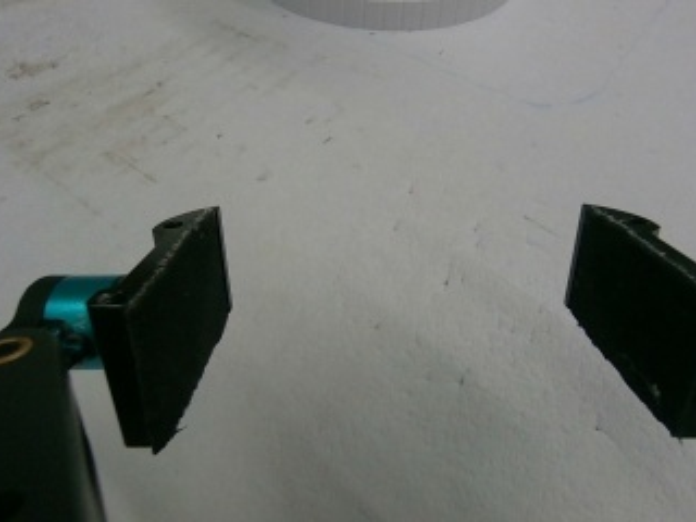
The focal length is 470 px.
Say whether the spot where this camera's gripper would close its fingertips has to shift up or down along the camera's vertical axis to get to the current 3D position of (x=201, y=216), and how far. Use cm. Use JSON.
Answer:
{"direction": "up", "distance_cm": 1.8}

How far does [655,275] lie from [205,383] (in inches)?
4.27

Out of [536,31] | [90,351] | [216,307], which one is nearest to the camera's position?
[90,351]

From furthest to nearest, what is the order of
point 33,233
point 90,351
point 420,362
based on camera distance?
point 33,233 > point 420,362 > point 90,351

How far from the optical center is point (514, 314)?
0.14 meters

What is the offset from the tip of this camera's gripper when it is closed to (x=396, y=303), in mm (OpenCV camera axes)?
(3, 4, 32)

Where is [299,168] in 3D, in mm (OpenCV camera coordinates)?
(-18, -35, 180)

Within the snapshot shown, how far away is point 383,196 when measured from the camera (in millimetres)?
171

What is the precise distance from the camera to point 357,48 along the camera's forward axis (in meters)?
0.23

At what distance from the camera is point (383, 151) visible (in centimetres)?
18.6

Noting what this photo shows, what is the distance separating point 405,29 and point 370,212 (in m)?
0.13

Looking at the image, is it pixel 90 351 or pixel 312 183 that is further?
pixel 312 183

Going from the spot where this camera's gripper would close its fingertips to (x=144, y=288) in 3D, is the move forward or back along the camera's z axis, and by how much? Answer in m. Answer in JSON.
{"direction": "back", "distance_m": 0.038}

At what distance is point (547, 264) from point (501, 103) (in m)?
0.09

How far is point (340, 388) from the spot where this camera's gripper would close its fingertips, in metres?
0.03

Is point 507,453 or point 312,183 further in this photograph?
point 312,183

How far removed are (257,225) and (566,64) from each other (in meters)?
0.17

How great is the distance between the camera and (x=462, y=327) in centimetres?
13.9

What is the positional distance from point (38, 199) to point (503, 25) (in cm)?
23.4

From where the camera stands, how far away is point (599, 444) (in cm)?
11.8

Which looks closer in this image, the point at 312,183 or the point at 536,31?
the point at 312,183

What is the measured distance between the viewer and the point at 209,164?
182 mm

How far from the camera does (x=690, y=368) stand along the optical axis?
2.96 inches

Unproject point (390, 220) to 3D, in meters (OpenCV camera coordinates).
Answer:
(0.015, -0.014, 0.164)

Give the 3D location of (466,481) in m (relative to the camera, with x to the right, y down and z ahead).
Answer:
(0.029, 0.053, 0.113)

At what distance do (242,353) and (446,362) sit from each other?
0.06 meters

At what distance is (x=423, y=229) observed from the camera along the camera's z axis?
6.37 inches
